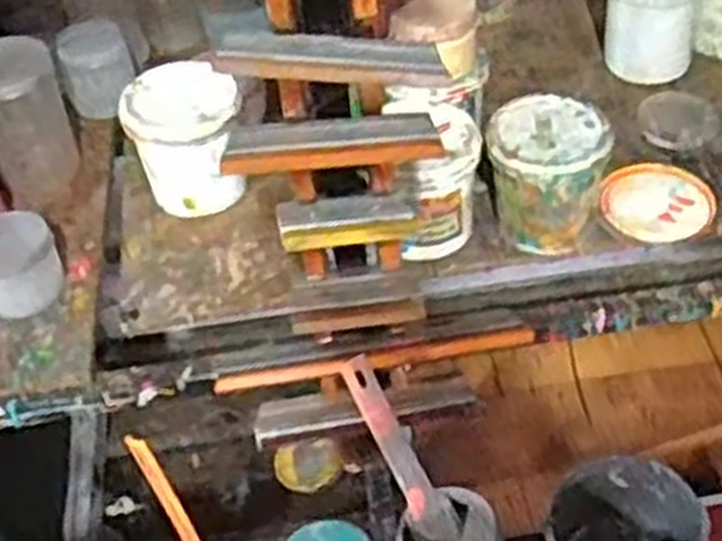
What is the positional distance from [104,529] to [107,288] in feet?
2.260

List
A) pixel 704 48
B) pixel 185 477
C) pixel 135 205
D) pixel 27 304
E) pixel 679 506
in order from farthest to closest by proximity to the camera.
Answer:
pixel 185 477 > pixel 704 48 > pixel 135 205 > pixel 27 304 > pixel 679 506

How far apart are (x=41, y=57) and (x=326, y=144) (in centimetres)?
58.3

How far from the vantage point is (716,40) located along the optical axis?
135.2cm

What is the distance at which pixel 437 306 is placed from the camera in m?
2.080

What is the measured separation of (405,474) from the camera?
0.827 m

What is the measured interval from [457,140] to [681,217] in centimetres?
27.1

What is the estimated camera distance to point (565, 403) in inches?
70.34

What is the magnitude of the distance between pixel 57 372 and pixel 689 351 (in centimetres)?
115.6

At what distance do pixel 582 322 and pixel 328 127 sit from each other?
42.4 centimetres

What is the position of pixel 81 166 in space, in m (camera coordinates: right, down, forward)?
(-0.328, -0.123, 1.282)

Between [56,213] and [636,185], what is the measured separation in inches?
26.18

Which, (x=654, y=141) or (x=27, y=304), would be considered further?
(x=654, y=141)

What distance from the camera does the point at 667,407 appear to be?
5.727 feet

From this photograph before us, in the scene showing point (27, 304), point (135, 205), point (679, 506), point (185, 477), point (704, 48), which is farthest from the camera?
point (185, 477)

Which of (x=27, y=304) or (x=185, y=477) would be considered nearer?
(x=27, y=304)

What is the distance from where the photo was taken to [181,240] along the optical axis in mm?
1199

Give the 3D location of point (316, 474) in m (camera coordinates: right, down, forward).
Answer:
(-0.071, 0.338, 1.771)

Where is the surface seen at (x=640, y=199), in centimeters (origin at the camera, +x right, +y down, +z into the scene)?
(31.4, -7.9, 115.4)

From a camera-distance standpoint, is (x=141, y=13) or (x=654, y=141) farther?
(x=141, y=13)

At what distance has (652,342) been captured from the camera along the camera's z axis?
72.08 inches

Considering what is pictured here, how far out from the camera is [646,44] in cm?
128.3

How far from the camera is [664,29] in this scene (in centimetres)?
124.8
